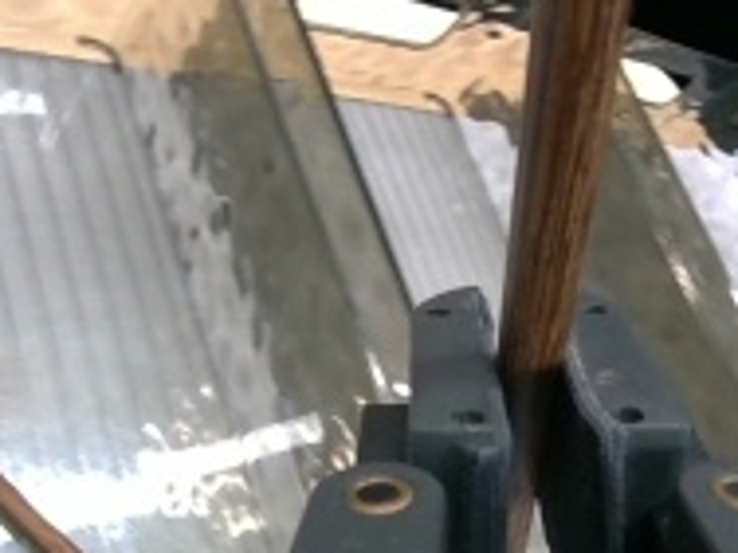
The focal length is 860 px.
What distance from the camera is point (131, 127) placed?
1.023ft

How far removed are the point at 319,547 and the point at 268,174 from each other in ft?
0.654

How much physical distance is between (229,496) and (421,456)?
0.643 feet

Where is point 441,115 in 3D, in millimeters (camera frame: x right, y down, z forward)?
(37, -80, 426)

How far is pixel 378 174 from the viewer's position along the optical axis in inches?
14.82

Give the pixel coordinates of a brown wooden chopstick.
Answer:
[579, 123]

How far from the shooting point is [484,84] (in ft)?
1.399

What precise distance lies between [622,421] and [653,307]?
301 millimetres

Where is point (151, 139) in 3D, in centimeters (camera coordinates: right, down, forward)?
(-7.6, -4.8, 30.7)

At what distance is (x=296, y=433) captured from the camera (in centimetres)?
25.2

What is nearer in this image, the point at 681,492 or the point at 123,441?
the point at 681,492

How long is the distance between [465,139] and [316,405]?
0.221 meters

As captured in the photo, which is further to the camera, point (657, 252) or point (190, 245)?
point (657, 252)

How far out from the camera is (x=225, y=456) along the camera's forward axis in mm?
268

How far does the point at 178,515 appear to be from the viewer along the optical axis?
251 mm

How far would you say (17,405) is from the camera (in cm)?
24.2

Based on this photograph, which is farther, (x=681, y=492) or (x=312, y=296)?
(x=312, y=296)

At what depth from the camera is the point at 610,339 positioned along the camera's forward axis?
0.094 metres
